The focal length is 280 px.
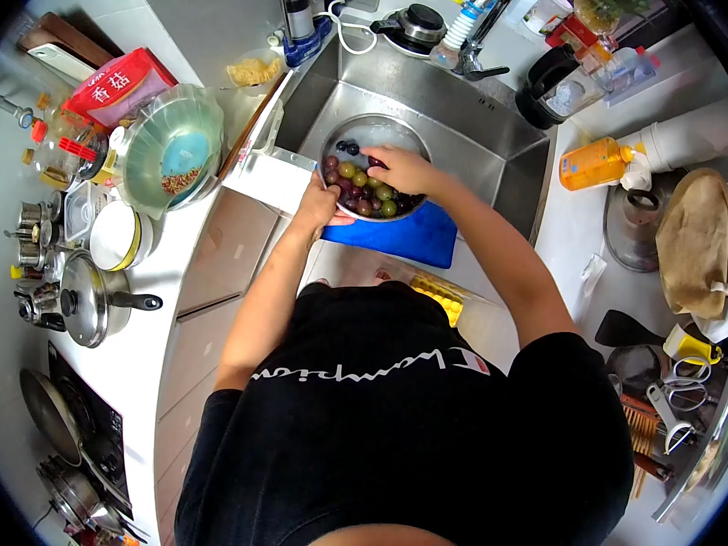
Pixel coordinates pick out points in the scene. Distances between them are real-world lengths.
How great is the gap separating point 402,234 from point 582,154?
1.629 ft

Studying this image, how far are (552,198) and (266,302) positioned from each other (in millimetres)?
664

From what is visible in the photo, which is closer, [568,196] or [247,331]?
[247,331]

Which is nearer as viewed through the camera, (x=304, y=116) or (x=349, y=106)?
(x=304, y=116)

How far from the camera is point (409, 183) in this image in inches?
14.56

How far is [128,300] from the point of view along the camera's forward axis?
38.5 centimetres

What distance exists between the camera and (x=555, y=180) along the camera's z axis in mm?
558

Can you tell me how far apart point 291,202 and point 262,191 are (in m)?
0.062

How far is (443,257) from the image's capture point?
50.5 centimetres

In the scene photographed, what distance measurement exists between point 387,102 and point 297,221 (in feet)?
1.924

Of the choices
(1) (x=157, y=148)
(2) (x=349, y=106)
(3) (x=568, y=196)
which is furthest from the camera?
(2) (x=349, y=106)

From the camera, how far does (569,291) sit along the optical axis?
0.582 metres

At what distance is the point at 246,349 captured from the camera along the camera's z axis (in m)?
0.294

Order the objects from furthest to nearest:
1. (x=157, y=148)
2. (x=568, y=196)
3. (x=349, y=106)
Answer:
(x=349, y=106) > (x=568, y=196) > (x=157, y=148)

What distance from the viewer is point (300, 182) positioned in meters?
0.503

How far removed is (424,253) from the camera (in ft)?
1.652

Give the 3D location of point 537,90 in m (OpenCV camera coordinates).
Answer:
(0.385, -0.398, 0.431)

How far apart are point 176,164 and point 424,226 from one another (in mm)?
506

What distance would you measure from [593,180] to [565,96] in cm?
22.0

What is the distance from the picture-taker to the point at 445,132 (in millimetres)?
752

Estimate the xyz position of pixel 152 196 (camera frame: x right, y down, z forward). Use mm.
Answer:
(-399, -138, 403)

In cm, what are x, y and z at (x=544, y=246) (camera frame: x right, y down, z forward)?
(42.7, -5.8, 56.3)
